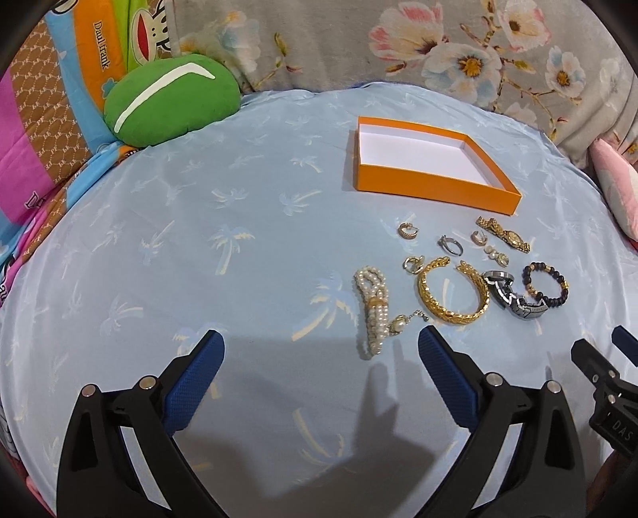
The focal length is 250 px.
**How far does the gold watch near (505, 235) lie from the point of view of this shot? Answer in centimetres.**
20.6 cm

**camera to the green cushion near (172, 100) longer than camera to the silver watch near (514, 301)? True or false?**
True

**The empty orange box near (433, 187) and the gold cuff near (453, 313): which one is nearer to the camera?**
The gold cuff

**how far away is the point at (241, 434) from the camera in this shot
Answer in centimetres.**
10.5 cm

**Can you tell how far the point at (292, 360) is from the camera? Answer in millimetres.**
138 mm

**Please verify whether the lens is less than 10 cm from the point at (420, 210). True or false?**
False

